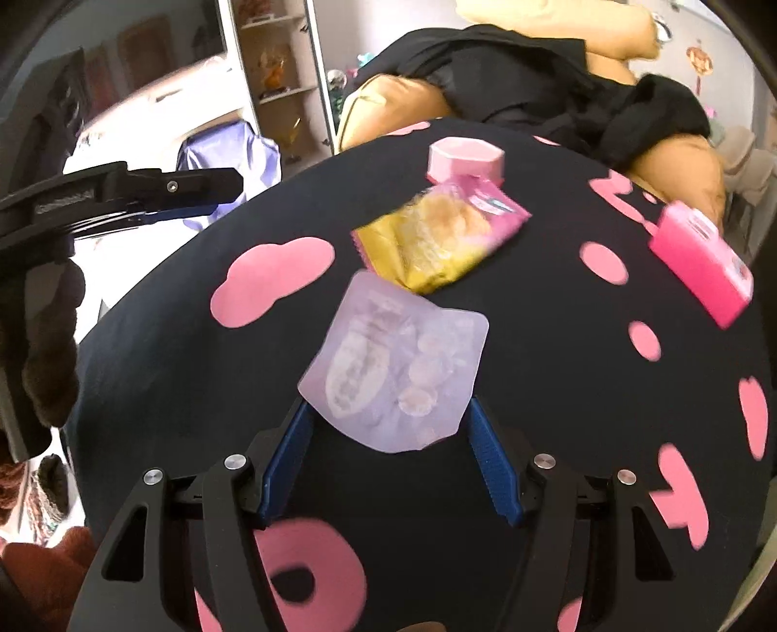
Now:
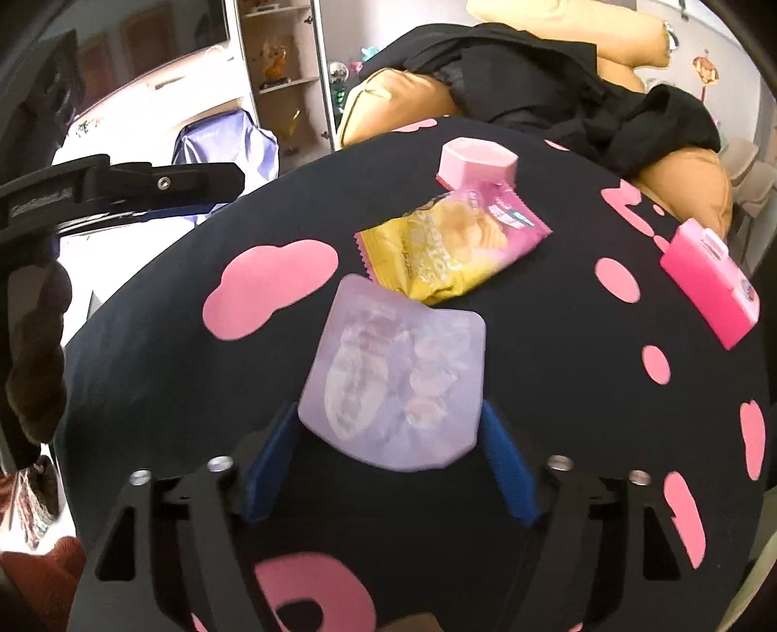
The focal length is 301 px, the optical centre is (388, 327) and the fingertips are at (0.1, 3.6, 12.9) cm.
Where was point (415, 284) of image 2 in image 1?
[411, 274]
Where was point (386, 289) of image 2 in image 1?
[388, 283]
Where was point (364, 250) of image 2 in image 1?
[361, 246]
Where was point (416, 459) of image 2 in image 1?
[401, 444]
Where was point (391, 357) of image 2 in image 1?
[394, 348]
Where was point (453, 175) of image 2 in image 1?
[442, 173]
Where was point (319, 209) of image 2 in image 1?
[319, 211]
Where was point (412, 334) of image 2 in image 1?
[417, 330]
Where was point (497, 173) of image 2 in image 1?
[483, 168]
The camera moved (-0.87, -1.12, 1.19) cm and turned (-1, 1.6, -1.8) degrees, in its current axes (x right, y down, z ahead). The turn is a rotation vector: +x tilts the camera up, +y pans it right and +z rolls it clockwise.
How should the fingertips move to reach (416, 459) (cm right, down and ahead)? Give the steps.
Match in image 1: (401, 444)
Lens distortion: too large to triangulate
Depth ≈ 11.1 cm
Right of the camera ≈ 1.1 cm
Down from the camera ≈ 5.2 cm
From the fingertips = (right, down, depth) - fingertips = (1.1, 5.2, 11.1) - (0.1, 3.6, 12.9) = (1.0, 1.6, -1.8) cm
Between the fingers? maybe
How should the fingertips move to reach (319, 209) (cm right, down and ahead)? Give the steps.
Match in image 1: (319, 211)
Lens distortion: small
With the camera's turn undone = (319, 211) rotated by (1, -1.6, 1.8) degrees = (313, 202)
Disparity in y = 202 - 209 = -7 px, too small to triangulate
Depth ≈ 21.2 cm
Right of the camera ≈ -5.2 cm
Down from the camera ≈ -8.9 cm
From the fingertips = (right, down, depth) - fingertips = (-5.2, -8.9, 21.2) - (0.1, 3.6, 12.9) = (-5.3, -12.5, 8.3) cm
Between the fingers? no
